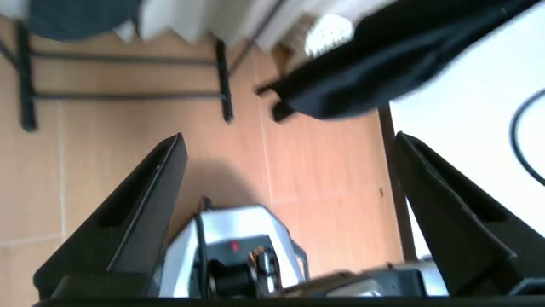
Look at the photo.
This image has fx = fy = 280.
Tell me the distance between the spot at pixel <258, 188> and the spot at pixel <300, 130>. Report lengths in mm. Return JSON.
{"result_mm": 403}
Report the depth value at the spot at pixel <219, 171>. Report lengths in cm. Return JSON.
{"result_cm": 127.3}
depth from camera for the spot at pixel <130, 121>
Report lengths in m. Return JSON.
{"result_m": 1.151}
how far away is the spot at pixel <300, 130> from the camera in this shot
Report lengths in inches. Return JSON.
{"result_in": 59.2}
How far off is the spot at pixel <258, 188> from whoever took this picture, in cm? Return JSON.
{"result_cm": 134.0}
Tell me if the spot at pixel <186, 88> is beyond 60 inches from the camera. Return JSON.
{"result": false}
